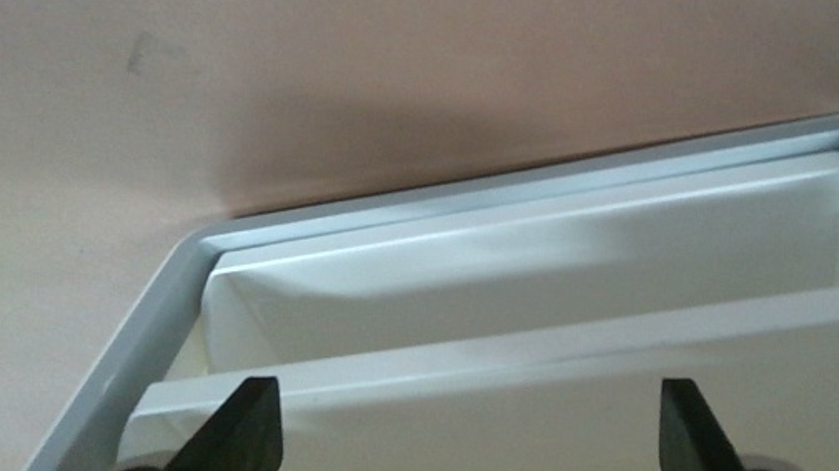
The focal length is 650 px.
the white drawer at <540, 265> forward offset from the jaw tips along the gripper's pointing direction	4 inches
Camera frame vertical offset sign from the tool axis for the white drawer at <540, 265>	Up
